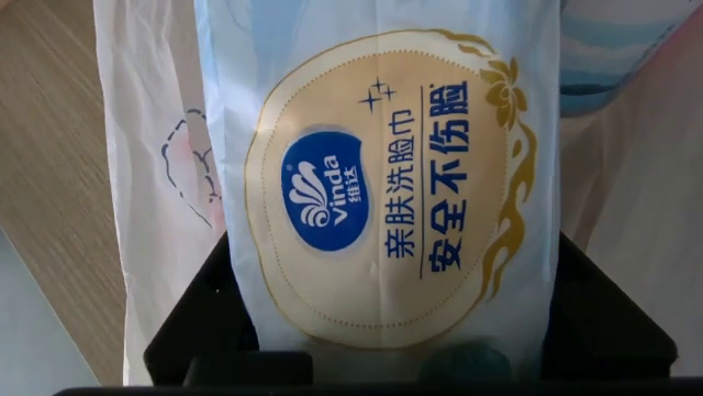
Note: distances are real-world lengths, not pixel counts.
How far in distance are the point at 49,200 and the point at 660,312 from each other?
1.253 feet

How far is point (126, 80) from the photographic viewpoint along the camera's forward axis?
144mm

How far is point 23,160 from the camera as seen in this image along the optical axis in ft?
0.910

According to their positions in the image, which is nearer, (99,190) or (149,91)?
(149,91)

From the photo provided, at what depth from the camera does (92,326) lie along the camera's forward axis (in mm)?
225

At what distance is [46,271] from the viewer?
24.4cm

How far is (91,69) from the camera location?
0.290 m

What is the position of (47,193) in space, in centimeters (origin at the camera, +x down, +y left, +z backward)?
(-0.4, 22.5, -26.3)

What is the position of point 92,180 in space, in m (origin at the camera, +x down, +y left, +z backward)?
(-0.012, 0.187, -0.258)

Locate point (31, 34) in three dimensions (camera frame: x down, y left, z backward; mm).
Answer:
(-145, 284, -317)

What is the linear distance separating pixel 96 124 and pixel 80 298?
129mm

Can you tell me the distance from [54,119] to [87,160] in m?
0.056

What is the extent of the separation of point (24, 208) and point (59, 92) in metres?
0.097

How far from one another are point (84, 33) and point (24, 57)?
0.059m

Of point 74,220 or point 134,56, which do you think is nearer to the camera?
point 134,56

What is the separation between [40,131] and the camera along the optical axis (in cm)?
28.2

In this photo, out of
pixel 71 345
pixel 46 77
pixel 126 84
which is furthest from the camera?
pixel 46 77

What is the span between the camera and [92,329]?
225mm

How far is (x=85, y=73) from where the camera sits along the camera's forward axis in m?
0.290

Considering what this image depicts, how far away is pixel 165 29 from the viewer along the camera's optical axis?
0.155 metres

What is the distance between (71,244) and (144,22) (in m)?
0.178

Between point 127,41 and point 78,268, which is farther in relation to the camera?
point 78,268

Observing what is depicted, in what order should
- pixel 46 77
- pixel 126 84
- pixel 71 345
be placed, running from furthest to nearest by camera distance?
pixel 46 77 > pixel 71 345 > pixel 126 84
